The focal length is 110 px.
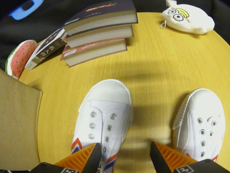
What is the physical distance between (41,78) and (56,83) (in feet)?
0.36

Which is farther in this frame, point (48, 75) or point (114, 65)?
point (48, 75)

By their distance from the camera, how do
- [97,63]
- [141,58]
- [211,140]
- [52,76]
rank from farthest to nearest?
[52,76] → [97,63] → [141,58] → [211,140]

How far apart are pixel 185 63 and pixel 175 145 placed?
20.2cm

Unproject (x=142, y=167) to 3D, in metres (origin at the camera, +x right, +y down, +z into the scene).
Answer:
(0.044, 0.156, 0.130)

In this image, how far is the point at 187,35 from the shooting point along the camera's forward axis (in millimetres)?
258

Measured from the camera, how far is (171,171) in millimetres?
52

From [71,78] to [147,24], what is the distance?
34.5cm

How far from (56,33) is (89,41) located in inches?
8.97

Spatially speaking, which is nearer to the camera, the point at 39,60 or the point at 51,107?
the point at 51,107

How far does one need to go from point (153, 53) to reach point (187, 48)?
10.7 cm

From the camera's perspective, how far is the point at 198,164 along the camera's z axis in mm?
46

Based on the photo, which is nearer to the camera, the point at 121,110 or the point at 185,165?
the point at 185,165

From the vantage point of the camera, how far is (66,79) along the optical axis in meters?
0.28

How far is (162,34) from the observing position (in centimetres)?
28.0

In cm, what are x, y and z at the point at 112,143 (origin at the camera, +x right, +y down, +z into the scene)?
(-0.5, 8.7, 12.5)

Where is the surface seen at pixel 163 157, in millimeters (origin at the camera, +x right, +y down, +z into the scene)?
(50, 83, 80)

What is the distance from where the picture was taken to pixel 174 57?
0.22 m

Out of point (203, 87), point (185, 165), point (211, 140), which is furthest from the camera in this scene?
point (203, 87)

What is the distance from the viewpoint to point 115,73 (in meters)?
0.24

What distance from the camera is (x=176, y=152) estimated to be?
8.5 cm

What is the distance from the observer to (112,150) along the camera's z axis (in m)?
0.12

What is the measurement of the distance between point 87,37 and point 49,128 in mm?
274
